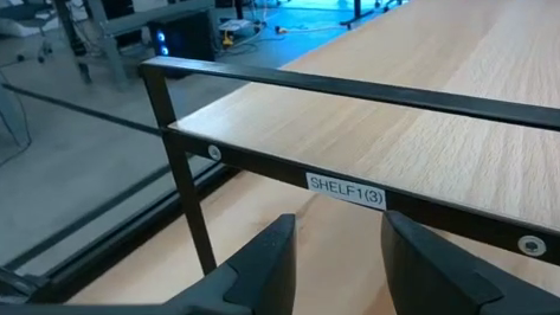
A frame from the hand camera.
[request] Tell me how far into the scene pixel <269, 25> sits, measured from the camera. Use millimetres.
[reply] Close to 3733 millimetres.
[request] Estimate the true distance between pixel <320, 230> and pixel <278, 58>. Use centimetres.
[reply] It comes to 291.5 centimetres.
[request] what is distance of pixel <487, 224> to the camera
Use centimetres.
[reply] Estimated at 11.5 centimetres.
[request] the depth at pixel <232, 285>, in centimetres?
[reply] Somewhere near 6.4 centimetres.
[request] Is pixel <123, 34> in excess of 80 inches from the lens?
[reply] Yep
